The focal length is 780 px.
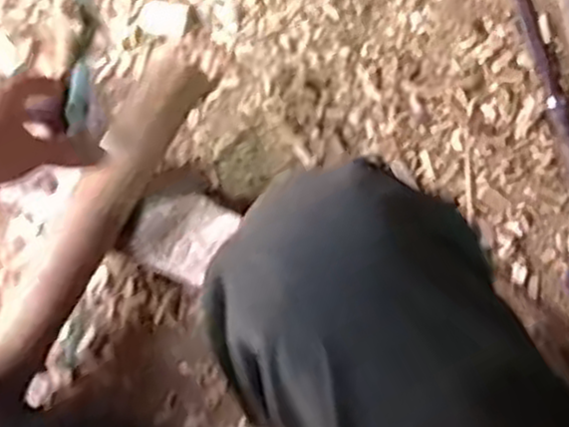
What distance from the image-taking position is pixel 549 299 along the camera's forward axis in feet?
2.31

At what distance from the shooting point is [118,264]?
2.404 feet

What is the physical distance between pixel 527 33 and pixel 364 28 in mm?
165

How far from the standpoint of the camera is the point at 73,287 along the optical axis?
2.211ft

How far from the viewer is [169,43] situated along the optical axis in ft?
2.54

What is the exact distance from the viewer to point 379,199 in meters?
0.34

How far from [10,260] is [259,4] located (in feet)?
1.11

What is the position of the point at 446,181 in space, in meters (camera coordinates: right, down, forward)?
(0.156, -0.031, 0.737)

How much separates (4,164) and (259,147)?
289 mm

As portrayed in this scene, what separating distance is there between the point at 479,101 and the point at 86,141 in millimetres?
390

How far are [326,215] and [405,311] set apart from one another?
5.3 centimetres

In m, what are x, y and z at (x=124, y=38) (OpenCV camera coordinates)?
(-0.156, -0.173, 0.778)

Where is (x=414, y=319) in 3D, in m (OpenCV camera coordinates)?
(0.056, 0.045, 0.335)

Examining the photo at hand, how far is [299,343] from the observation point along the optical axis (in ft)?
1.11

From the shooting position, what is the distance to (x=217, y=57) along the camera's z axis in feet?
2.54

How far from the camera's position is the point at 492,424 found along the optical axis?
1.125 feet

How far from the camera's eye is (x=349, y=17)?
772mm
